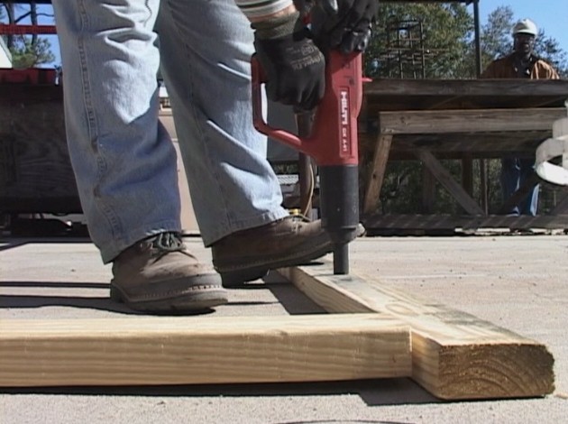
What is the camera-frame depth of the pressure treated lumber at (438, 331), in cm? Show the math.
Edge pixels: (282, 274), (554, 375)
Real span across the line of sight ≈ 30.8 cm
Apparent span = √((554 - 282)² + (375 - 274)²) = 290 px
Focal length ≈ 820 px
Distance from the camera = focal length · real span / apparent span = 820 · 30.8 / 290 = 87.1 cm
